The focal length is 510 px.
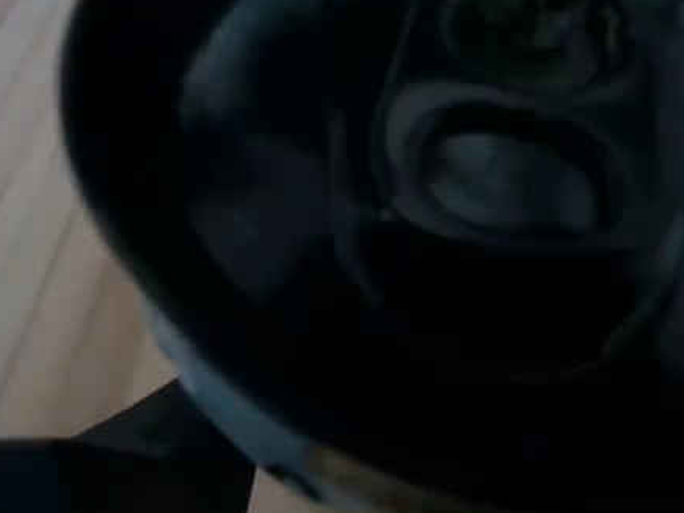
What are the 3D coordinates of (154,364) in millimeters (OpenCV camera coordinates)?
(-75, 43, 205)

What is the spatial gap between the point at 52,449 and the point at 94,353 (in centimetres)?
19.2

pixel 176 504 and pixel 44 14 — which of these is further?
pixel 44 14

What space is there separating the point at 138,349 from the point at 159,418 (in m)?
0.158

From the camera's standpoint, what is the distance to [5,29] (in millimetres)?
320

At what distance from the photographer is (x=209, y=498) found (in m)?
0.062

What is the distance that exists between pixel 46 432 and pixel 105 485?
0.605 ft

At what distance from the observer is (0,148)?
0.880ft

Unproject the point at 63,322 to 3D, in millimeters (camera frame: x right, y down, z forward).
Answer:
(-116, 28, 216)

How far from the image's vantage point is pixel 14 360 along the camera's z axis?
0.207 metres

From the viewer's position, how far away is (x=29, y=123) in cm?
27.7

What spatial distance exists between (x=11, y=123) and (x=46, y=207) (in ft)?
0.218

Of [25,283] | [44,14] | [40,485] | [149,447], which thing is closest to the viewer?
[40,485]

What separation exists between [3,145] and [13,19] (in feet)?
0.357

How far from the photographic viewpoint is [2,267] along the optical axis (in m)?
0.230

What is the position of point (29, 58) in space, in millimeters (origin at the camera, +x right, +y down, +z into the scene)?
(-183, -116, 305)

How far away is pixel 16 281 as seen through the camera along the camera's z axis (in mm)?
226

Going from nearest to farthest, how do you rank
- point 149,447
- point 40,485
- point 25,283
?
point 40,485 → point 149,447 → point 25,283

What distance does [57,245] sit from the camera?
23.6 cm

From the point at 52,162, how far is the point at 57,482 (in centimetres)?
26.8

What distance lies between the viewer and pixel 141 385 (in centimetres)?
20.1

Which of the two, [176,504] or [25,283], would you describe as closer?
[176,504]
